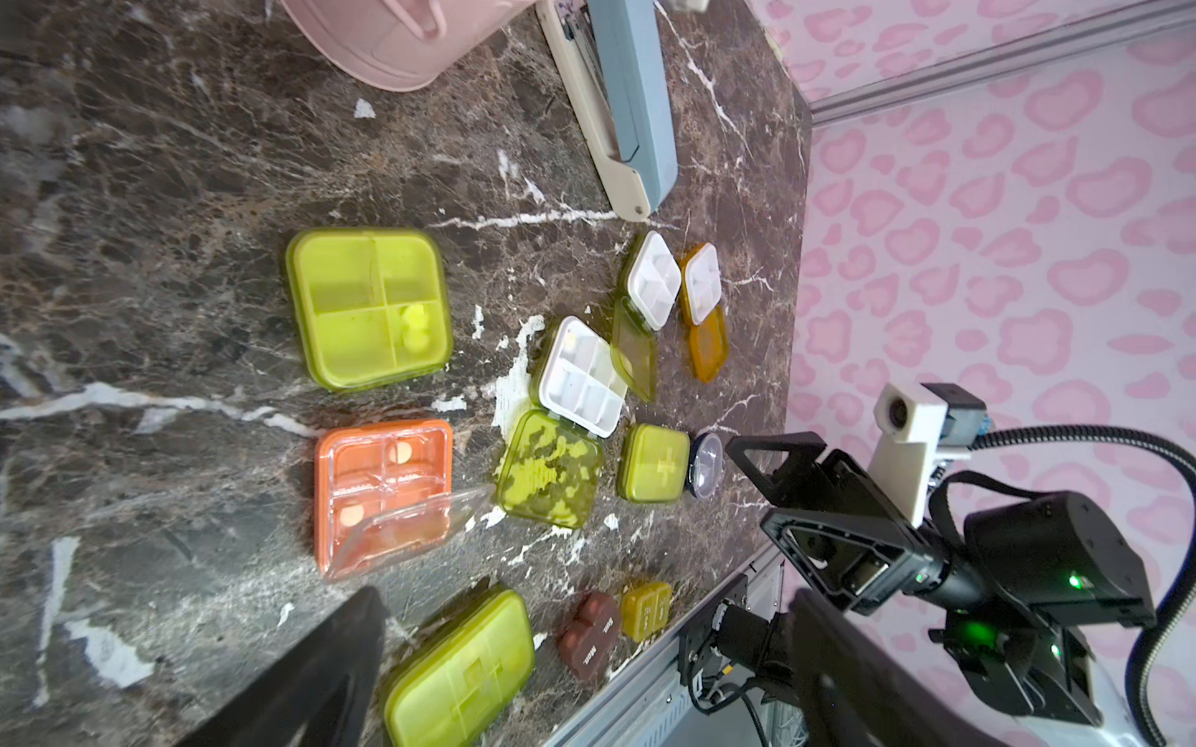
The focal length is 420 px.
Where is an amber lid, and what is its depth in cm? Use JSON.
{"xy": [709, 349], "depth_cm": 48.8}
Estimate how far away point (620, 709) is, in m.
0.432
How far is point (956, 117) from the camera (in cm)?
65.8
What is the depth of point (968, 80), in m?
0.638
